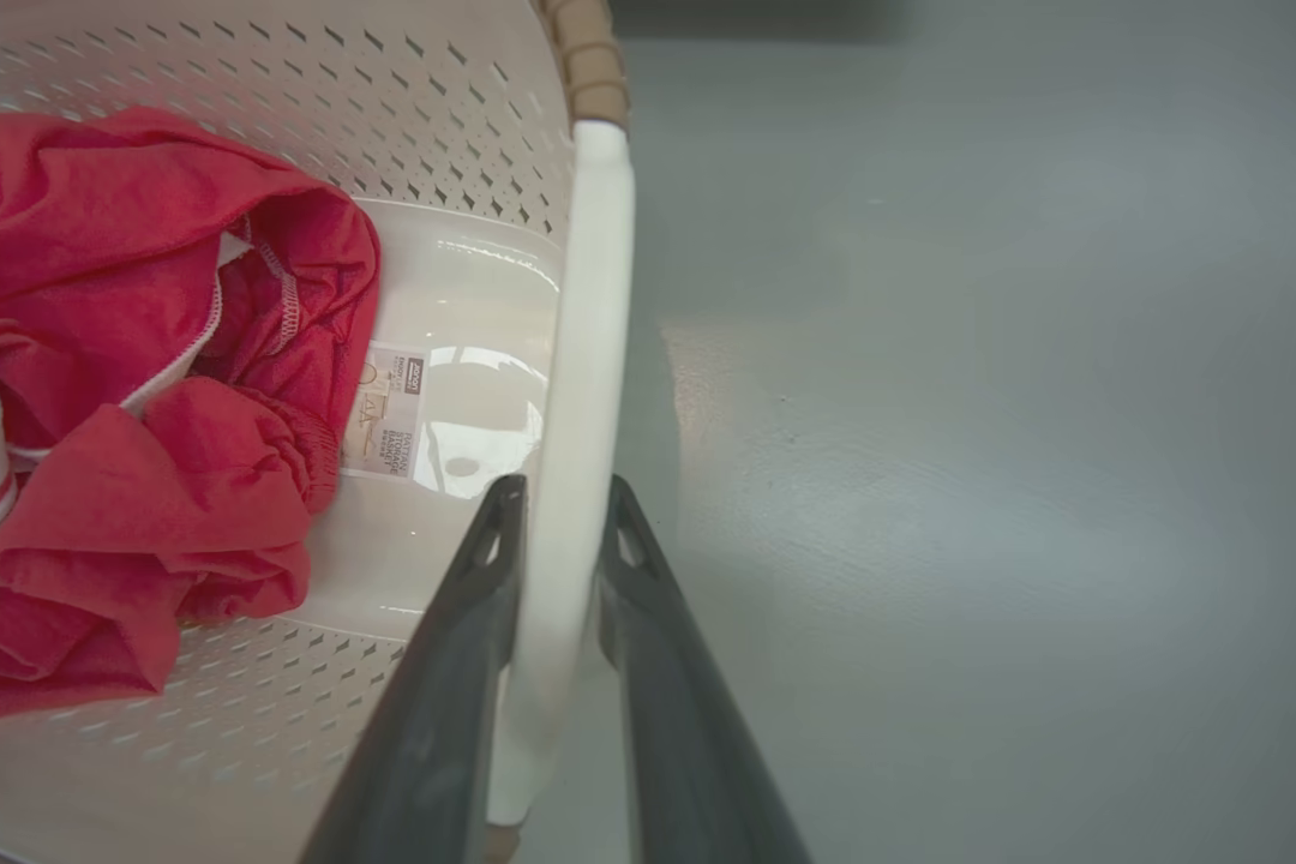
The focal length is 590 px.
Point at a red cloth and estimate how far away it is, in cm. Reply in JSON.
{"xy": [48, 301], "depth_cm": 19.1}
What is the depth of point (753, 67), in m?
0.225
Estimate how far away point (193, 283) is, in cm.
20.9
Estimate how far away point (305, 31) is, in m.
0.157
